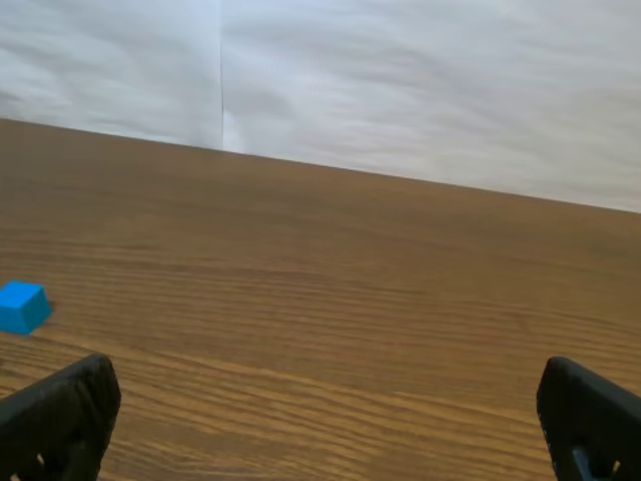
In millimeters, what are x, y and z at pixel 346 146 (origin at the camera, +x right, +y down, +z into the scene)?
(37, -133, 619)

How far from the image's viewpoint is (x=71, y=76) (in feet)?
2.07

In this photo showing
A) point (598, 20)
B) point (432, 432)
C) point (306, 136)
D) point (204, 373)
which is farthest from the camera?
point (306, 136)

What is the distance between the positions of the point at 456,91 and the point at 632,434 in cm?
55.2

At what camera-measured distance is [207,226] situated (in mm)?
474

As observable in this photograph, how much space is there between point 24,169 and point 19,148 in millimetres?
70

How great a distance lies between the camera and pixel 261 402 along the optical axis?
0.29 metres

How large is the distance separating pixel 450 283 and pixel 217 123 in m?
0.41

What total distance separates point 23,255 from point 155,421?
23.4 cm

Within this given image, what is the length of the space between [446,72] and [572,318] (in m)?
0.33

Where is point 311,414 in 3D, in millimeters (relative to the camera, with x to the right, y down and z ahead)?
(-6, 115, 288)

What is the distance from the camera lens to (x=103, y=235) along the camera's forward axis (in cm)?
44.2

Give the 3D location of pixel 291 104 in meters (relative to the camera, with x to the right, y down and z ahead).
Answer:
(-0.039, -0.185, 0.600)

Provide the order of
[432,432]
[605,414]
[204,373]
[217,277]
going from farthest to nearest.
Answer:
[217,277] → [204,373] → [432,432] → [605,414]

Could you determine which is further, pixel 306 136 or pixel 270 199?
pixel 306 136

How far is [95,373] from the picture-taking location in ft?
0.30

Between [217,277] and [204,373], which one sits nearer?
[204,373]

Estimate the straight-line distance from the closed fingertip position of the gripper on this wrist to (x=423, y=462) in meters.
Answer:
0.20

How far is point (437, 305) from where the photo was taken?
395 millimetres

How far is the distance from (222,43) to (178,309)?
1.236 feet

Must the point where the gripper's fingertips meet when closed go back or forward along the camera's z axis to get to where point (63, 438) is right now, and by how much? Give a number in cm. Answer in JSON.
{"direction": "back", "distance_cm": 1.7}

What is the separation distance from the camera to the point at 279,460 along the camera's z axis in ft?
0.85

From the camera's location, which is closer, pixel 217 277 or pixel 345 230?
pixel 217 277

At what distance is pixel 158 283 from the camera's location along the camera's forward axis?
386mm

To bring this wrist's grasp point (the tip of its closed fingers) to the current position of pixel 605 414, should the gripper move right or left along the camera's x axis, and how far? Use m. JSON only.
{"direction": "right", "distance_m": 0.047}

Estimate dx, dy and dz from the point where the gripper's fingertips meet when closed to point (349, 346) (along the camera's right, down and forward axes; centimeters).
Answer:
(2.1, 5.2, 24.4)

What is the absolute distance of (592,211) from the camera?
592mm
